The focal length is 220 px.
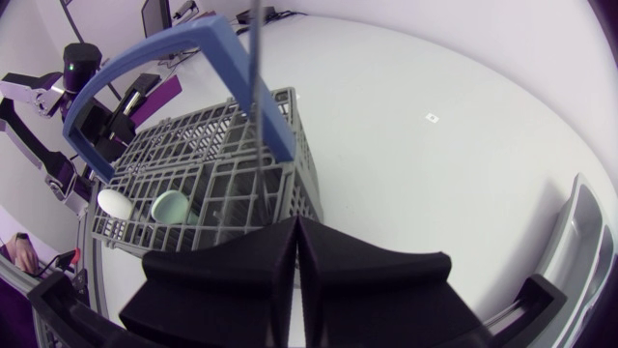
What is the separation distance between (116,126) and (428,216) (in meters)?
0.400

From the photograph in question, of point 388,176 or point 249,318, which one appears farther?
point 388,176

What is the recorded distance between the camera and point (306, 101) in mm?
365

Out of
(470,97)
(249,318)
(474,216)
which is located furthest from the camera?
(470,97)

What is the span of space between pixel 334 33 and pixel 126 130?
564 millimetres

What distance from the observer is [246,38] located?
29.20 inches

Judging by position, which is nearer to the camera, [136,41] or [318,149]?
[318,149]

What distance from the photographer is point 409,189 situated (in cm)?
22.3

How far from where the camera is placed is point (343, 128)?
30.6cm

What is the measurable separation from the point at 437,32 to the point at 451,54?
0.082 m

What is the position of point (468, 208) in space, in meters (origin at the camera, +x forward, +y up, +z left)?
(0.186, -0.050, -0.186)

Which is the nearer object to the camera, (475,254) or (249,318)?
(249,318)

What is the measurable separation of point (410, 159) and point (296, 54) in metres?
0.397

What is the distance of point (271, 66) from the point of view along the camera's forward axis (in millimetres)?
495

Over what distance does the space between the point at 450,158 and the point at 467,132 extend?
6.1 cm

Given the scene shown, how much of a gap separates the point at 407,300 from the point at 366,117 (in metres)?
0.295

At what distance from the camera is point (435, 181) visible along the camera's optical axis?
0.717ft

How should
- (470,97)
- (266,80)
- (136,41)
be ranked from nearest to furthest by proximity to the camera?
(470,97)
(266,80)
(136,41)

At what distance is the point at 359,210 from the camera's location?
0.226 metres

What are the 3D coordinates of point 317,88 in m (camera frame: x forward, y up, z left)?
(0.383, 0.135, -0.031)

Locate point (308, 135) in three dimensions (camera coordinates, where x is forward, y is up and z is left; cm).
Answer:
(31.4, 3.9, -1.2)

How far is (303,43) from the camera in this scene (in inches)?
21.48

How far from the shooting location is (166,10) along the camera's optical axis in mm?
599
